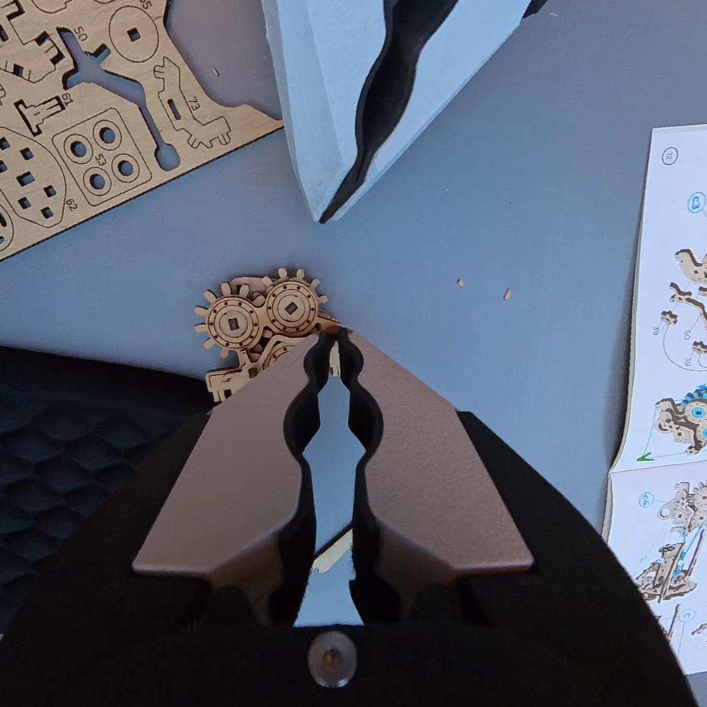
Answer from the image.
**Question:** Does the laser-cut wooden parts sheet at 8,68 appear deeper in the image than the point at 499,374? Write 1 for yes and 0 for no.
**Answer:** 0

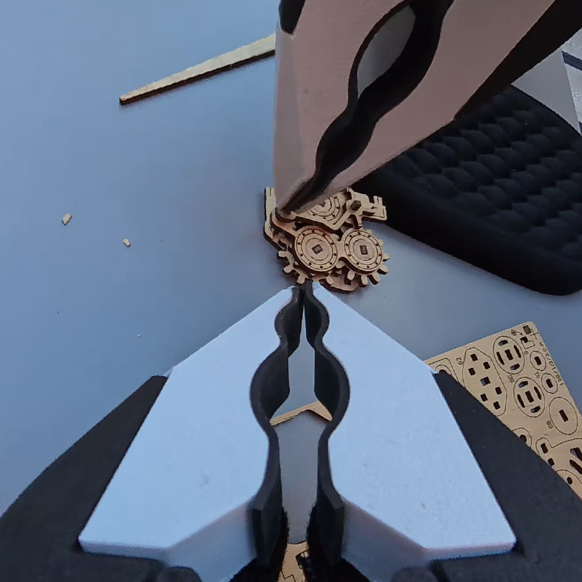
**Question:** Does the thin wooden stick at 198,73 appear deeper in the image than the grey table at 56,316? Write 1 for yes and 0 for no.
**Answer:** 1

